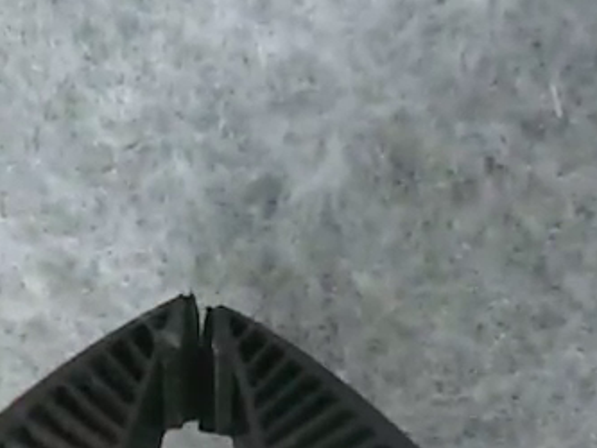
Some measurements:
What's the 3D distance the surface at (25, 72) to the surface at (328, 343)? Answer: 2.5 in
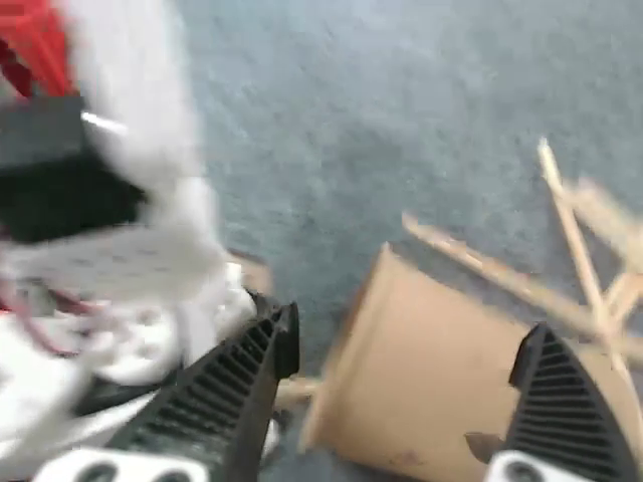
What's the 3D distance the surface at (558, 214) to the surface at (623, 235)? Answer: 1.2 in
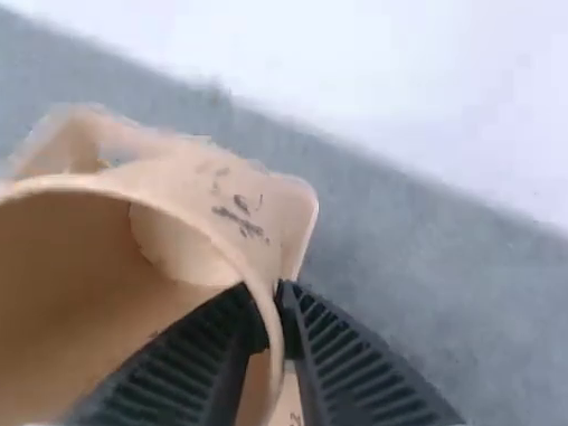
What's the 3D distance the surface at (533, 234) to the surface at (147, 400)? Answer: 19.8 in
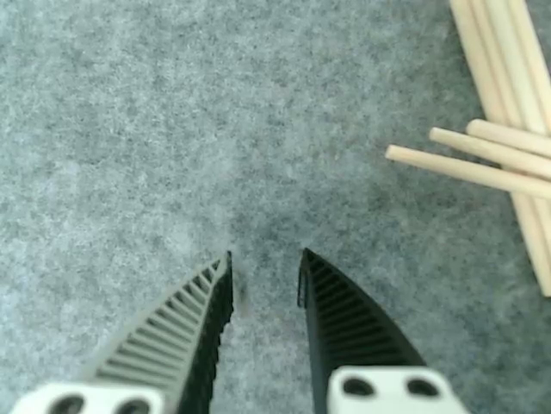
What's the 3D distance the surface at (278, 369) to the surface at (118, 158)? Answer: 3.8 in
